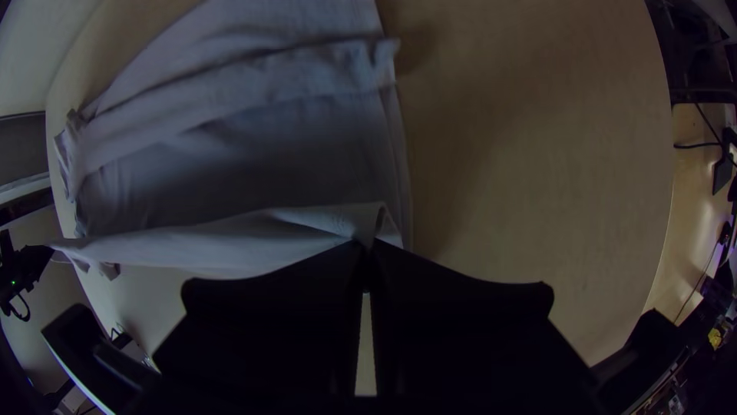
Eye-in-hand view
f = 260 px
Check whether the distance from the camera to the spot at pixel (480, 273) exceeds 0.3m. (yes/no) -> No.
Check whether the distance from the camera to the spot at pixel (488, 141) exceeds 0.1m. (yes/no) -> Yes.
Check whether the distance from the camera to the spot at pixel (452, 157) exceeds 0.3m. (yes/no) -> No.
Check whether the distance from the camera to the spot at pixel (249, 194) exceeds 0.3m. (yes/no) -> No.
